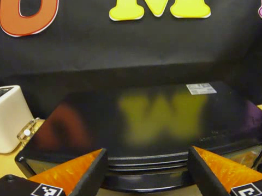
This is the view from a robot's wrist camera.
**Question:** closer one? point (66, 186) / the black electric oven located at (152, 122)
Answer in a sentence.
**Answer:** From the camera's viewpoint, the closer of point (66, 186) and the black electric oven located at (152, 122) is point (66, 186).

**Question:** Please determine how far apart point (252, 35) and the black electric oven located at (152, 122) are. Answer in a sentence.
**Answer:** Between point (252, 35) and the black electric oven located at (152, 122), the distance is 21.7 in.

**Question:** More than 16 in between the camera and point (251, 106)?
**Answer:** No

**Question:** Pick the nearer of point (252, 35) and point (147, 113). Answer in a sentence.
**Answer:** Point (252, 35) and point (147, 113) differ in depth, and the closer of them is point (147, 113).

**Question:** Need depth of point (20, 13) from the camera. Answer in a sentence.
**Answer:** The z-distance from the camera to point (20, 13) is 17.8 in.

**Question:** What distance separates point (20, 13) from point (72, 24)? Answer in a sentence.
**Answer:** Taking depth into account, point (20, 13) and point (72, 24) are 8.7 in apart.

